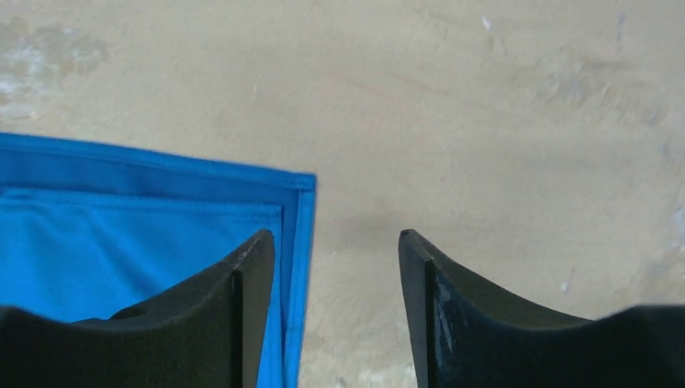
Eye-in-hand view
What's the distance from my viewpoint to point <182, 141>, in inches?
8.4 in
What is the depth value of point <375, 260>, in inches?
8.8 in
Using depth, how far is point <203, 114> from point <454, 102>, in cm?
14.3 cm
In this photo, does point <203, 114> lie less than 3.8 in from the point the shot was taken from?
no
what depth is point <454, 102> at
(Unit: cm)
23.5 cm
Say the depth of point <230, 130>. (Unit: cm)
21.7 cm
